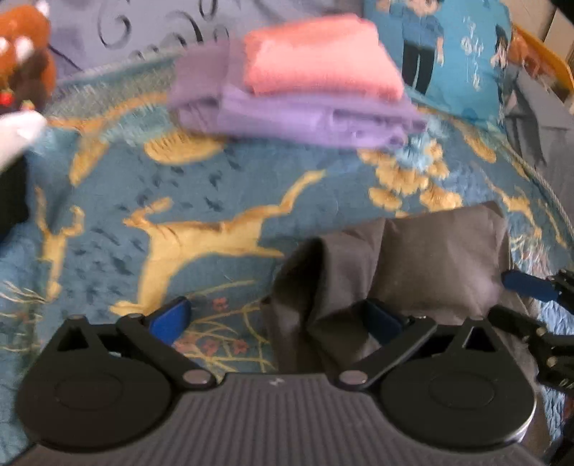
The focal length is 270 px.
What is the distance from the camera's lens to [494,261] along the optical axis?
0.568ft

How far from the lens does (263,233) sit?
0.664ft

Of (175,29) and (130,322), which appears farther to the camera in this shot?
(175,29)

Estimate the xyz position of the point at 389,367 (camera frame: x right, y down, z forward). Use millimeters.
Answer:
(31, 36, 61)

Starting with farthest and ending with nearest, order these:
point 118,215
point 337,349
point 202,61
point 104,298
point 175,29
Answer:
1. point 175,29
2. point 202,61
3. point 118,215
4. point 104,298
5. point 337,349

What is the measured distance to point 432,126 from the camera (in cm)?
34.8

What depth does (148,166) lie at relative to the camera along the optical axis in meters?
0.24

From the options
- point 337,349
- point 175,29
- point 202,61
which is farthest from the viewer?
point 175,29

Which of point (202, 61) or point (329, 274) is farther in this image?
point (202, 61)

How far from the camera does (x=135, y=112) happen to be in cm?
29.5

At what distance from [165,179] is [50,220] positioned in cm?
16.1

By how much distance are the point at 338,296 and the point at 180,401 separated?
103 mm

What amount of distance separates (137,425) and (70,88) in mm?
574

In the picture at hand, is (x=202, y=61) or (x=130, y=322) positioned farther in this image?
(x=202, y=61)

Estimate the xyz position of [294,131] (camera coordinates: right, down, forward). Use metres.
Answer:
(0.018, -0.096, 0.237)

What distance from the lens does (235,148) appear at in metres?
0.25

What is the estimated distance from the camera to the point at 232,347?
15.7 centimetres

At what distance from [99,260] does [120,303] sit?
0.153 ft

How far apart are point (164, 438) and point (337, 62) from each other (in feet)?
0.92

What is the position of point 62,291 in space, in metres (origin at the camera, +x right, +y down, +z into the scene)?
(-0.185, 0.050, 0.173)

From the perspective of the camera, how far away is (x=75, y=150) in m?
0.28

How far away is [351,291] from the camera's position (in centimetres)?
14.1

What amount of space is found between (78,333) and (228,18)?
501mm
